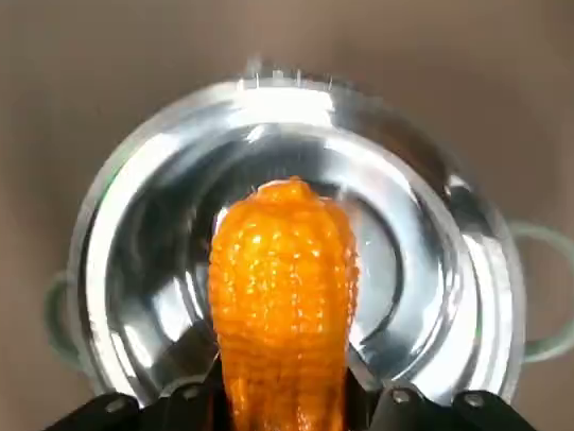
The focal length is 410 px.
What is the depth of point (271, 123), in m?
0.173
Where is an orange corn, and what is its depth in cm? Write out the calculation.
Location: (284, 316)
Opposite edges: (213, 320), (351, 320)
Apparent size = 351 - 213 = 138 px
Real size ≈ 3.9 cm
Depth = focal length · real size / apparent size = 410 · 3.9 / 138 = 11.6 cm
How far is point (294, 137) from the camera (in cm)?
18.4
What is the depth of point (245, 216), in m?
0.116
